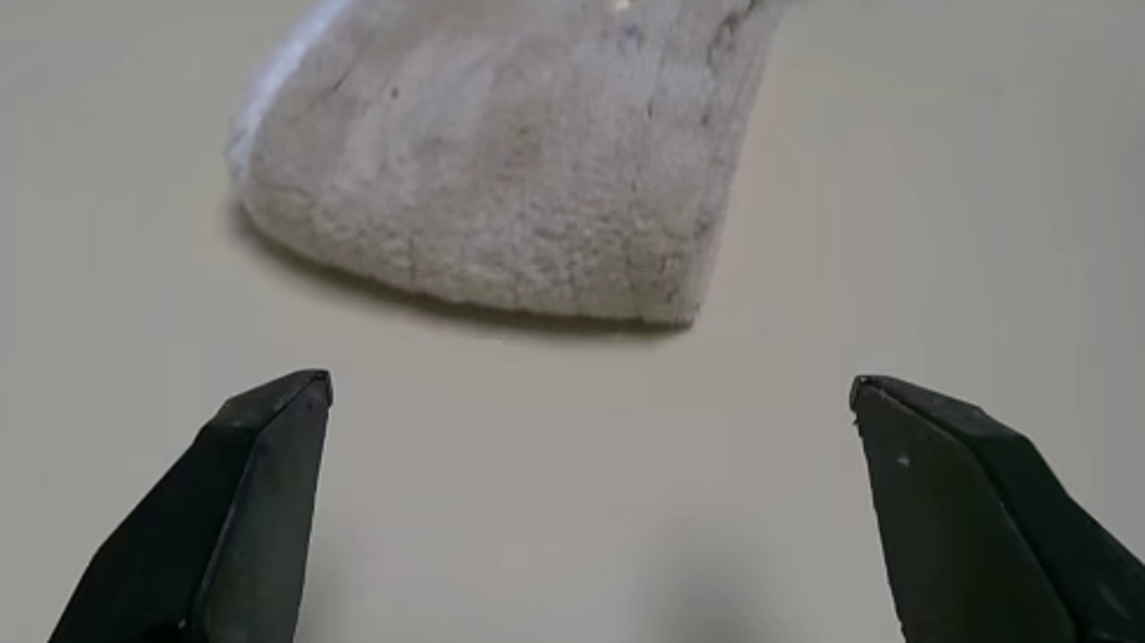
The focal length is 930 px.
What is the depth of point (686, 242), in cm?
20.9
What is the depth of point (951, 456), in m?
0.10
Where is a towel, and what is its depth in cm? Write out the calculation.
Location: (498, 125)
Endpoints: (272, 58), (749, 106)
Apparent size = √((749 − 272)² + (106 − 58)²) = 479 px
Physical size ≈ 12.5 cm
Distance = focal length × physical size / apparent size = 930 × 12.5 / 479 = 24.3 cm
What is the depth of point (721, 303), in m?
0.23
